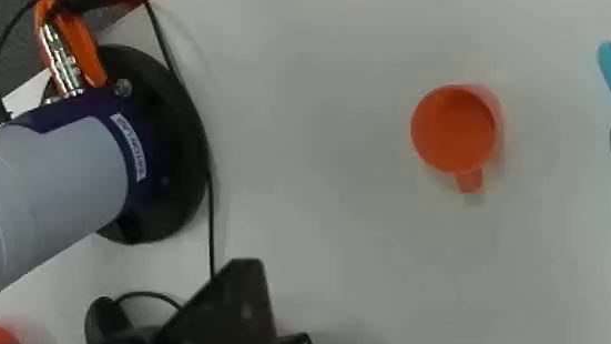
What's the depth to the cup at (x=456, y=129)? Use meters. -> approx. 0.521 meters
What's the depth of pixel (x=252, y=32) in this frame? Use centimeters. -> approx. 53.4 centimeters
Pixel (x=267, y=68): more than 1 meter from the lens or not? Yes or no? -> no
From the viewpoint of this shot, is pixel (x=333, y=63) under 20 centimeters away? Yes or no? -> no
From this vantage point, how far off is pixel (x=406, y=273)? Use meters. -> approx. 0.574 meters
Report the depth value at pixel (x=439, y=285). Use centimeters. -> approx. 57.4 centimeters
